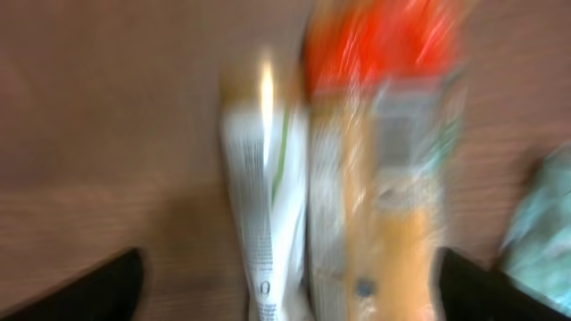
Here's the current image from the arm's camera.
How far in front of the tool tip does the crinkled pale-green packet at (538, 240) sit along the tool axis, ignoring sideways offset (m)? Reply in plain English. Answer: Roughly 0.072 m.
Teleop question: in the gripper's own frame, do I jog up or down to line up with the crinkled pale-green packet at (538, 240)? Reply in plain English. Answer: It's down.
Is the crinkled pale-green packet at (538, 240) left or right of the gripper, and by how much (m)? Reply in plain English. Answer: Something like 0.161 m right.
